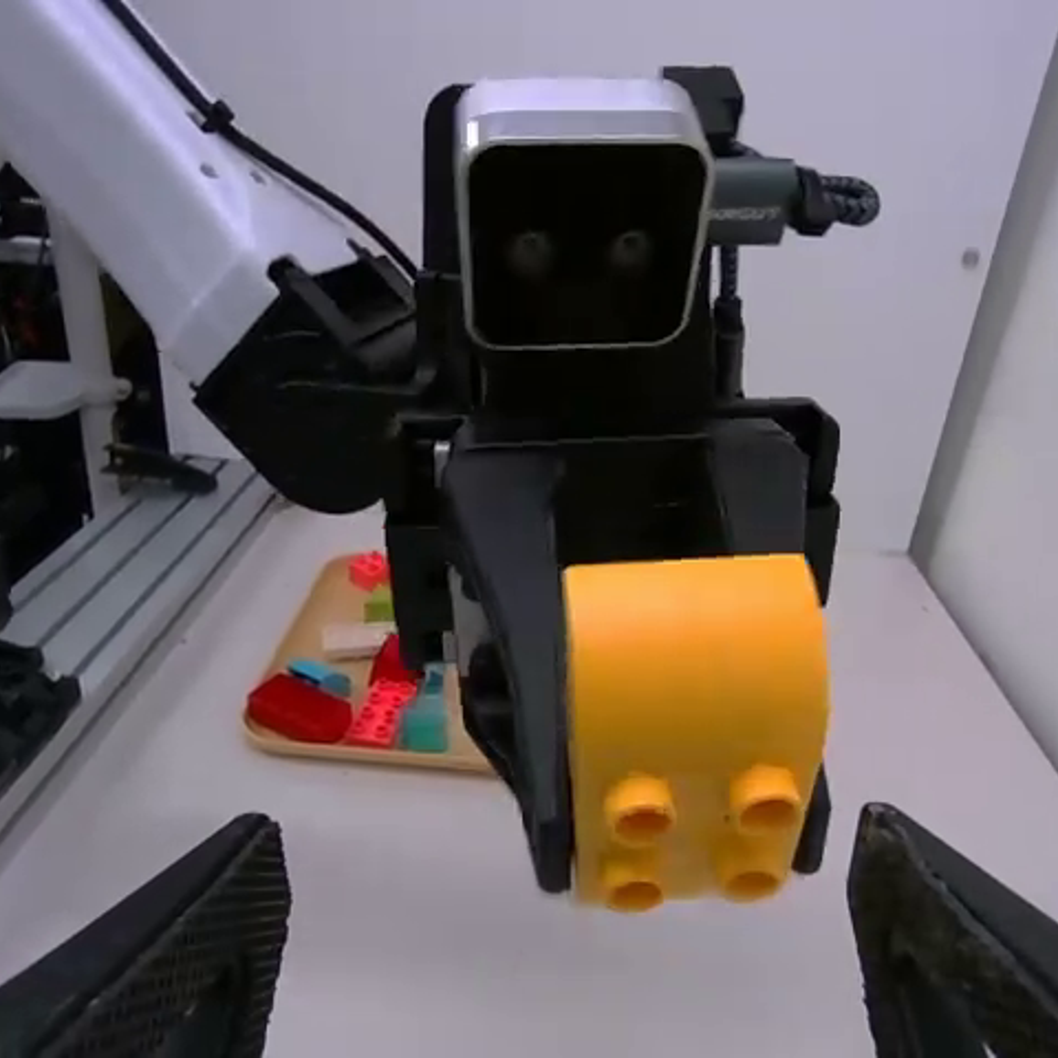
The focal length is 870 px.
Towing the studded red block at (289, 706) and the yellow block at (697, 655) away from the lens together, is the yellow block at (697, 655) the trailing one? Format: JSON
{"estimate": "yes"}
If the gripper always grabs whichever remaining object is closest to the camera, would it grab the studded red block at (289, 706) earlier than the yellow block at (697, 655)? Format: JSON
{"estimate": "no"}
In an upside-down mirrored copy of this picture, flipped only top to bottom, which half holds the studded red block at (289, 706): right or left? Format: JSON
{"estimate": "left"}
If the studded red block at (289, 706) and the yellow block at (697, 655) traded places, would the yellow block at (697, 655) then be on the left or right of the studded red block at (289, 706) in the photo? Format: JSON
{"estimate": "left"}
